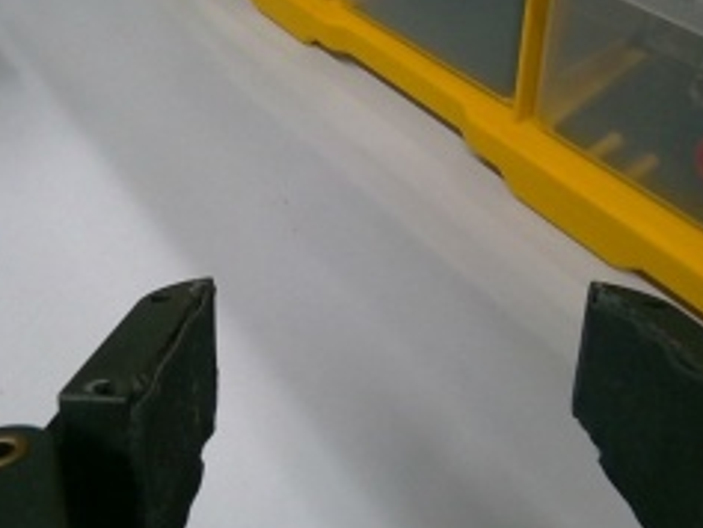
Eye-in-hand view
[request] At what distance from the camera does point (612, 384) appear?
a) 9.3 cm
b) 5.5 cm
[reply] a) 9.3 cm
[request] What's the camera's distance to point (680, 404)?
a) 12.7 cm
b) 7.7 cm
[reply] b) 7.7 cm
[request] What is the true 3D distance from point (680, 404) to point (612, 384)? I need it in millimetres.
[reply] 16 mm.
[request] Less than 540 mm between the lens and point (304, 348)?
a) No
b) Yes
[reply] b) Yes
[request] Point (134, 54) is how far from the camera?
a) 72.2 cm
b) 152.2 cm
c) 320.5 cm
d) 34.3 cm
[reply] d) 34.3 cm
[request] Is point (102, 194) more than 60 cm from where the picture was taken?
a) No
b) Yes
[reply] a) No
